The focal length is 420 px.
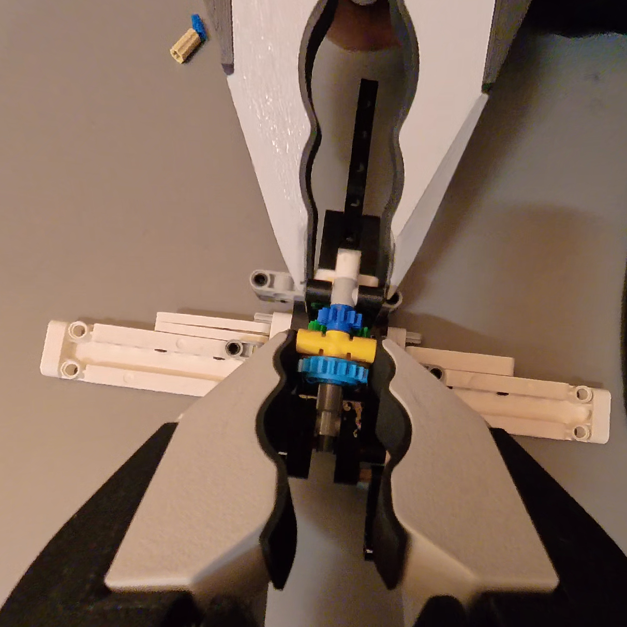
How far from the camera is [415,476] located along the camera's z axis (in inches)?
2.99

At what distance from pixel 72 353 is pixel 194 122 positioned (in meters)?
0.129

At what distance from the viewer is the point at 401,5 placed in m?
0.123

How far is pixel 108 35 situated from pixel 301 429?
241mm

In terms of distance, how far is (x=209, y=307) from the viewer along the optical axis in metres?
0.194

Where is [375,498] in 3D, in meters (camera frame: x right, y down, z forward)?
(0.022, 0.067, 0.137)

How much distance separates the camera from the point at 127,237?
20.8cm

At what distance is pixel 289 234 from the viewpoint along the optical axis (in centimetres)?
14.0

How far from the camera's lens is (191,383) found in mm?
178

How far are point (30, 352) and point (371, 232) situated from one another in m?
0.152

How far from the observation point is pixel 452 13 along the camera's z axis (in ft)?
0.401

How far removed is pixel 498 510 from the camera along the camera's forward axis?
0.068 metres

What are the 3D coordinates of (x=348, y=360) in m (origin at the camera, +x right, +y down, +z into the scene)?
(0.011, 0.016, 0.126)

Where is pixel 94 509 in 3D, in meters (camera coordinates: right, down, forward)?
(-0.039, 0.036, 0.073)

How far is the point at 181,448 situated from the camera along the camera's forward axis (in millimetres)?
87

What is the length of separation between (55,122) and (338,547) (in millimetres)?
241
